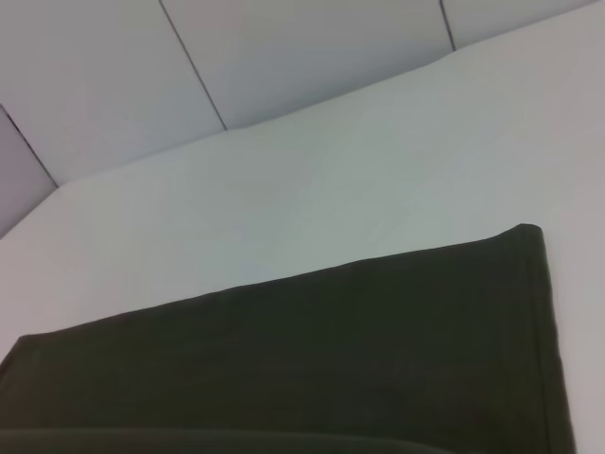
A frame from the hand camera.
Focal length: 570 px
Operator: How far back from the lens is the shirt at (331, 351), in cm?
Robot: 39.8 centimeters
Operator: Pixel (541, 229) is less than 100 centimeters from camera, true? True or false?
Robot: true
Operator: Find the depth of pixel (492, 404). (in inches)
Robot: 12.0 inches
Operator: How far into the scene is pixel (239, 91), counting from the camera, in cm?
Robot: 93.0 centimeters
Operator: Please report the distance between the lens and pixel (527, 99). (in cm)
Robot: 60.9 centimeters
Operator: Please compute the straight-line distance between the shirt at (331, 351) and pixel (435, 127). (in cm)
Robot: 34.5 centimeters
